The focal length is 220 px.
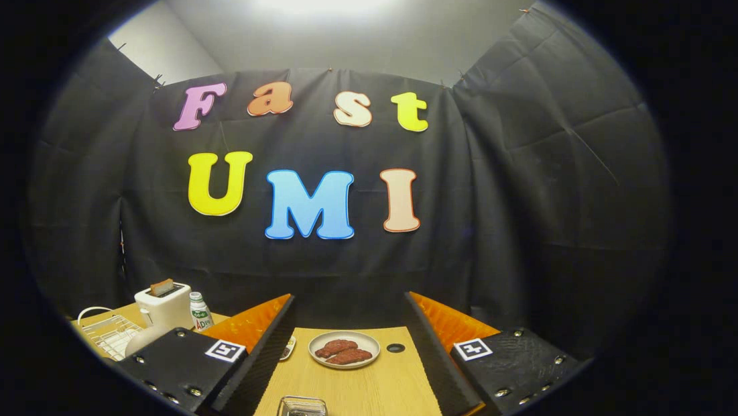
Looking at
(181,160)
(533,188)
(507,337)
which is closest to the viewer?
(507,337)

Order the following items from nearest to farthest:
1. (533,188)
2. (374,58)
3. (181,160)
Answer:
(533,188), (181,160), (374,58)

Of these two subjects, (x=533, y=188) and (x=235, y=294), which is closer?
(x=533, y=188)

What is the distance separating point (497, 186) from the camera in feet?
2.638

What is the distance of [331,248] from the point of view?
2.666ft

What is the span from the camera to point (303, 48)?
1.316 m

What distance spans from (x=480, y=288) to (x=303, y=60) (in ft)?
6.768

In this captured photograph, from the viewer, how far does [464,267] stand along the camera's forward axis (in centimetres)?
87.9

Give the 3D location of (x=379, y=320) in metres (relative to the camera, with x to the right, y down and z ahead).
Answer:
(0.054, 0.545, 0.821)

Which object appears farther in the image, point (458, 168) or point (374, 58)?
point (374, 58)

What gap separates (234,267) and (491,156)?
3.871 feet

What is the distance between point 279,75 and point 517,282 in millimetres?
1480

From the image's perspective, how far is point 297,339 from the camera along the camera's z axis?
0.544m

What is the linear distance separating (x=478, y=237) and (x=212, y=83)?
155.6 cm

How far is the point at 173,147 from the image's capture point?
2.193ft

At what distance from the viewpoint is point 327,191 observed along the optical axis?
82.9 centimetres

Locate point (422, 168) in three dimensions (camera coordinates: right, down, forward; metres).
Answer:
(0.237, -0.200, 0.932)

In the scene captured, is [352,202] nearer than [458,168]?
Yes

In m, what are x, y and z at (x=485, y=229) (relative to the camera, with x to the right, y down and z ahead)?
(0.492, 0.102, 0.830)

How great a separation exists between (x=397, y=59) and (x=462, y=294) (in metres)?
1.808

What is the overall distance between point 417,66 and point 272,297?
1891 millimetres

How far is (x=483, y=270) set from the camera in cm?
80.8

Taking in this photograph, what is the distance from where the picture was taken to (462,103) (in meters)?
0.961
